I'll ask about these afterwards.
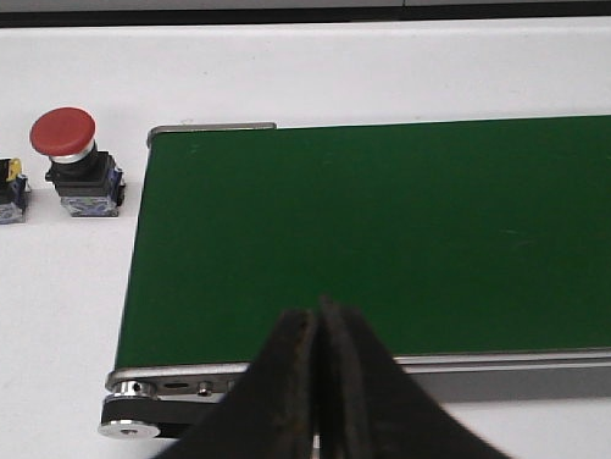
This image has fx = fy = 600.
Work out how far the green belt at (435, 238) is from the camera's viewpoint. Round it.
32 centimeters.
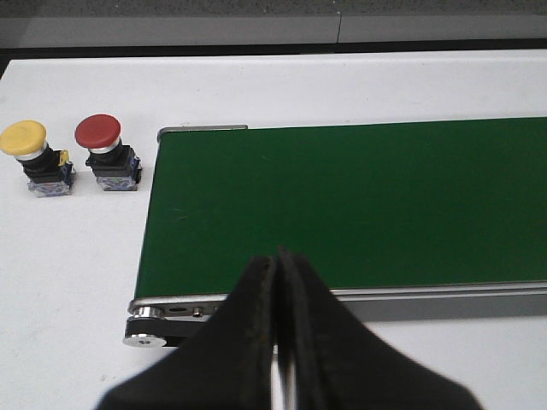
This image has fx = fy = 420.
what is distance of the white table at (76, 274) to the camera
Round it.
37 centimeters.
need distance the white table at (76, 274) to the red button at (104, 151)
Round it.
11 centimeters.
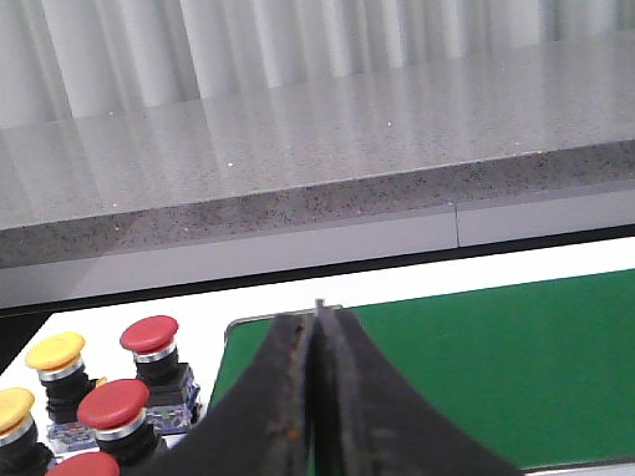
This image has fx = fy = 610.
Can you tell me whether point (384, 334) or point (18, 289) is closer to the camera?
Point (384, 334).
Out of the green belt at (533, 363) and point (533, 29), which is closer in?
The green belt at (533, 363).
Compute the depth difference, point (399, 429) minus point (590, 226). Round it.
-51 centimeters.
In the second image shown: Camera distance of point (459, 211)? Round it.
32 centimeters.
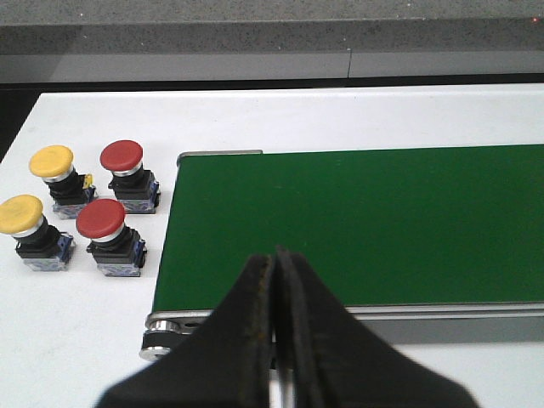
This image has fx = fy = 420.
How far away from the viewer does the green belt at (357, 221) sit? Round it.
33 centimeters.
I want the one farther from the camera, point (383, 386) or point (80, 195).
Point (80, 195).
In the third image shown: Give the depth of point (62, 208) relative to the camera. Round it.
62 centimeters.
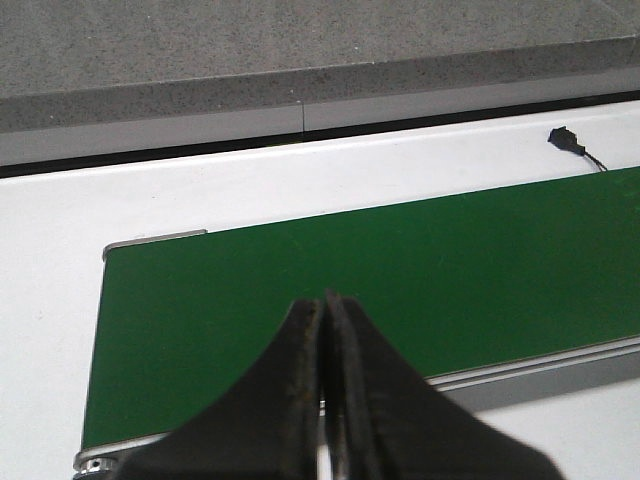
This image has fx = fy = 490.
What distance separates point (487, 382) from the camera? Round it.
32 centimeters.
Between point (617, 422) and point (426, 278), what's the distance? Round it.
17 centimeters.
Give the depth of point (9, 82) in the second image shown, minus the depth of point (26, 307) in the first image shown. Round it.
13 centimeters.
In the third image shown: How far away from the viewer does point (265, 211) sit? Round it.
57 centimeters.
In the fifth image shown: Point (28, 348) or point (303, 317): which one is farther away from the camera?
Point (28, 348).
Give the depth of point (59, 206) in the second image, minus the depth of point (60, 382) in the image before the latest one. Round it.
8 centimeters.
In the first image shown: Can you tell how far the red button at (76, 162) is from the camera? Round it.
37 centimeters.
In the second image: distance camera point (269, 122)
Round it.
47 centimeters.
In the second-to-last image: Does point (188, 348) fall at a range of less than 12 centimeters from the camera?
Yes.
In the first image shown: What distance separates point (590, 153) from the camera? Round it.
35 centimeters.
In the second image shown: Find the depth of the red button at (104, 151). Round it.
37 centimeters.
